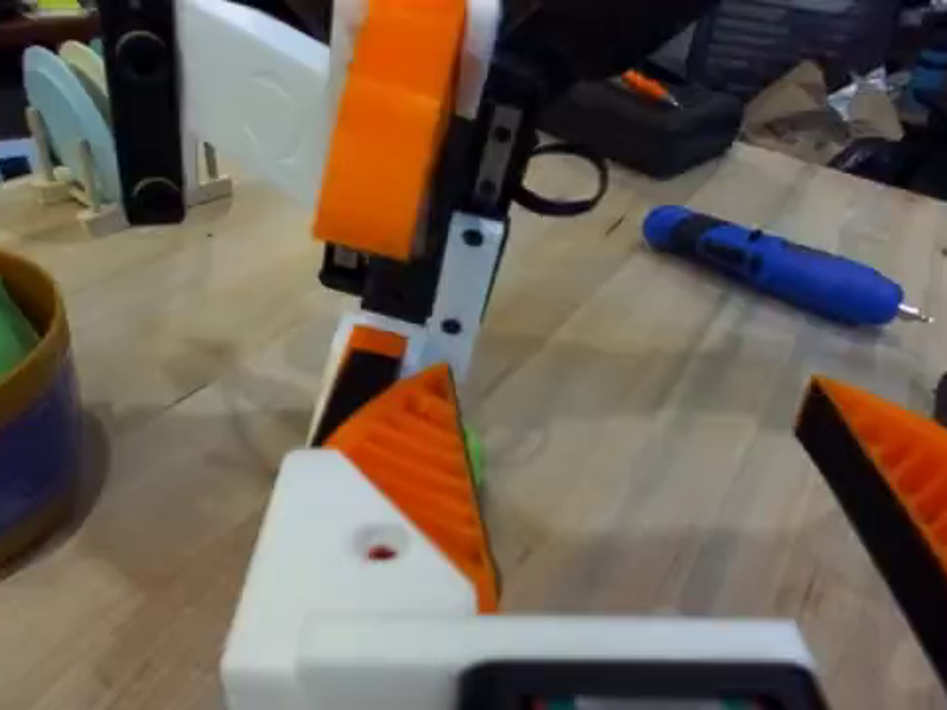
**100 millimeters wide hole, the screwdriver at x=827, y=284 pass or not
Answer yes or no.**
Yes

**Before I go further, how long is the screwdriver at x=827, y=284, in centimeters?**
About 24.4 centimeters

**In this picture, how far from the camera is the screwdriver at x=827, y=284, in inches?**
About 21.6 inches

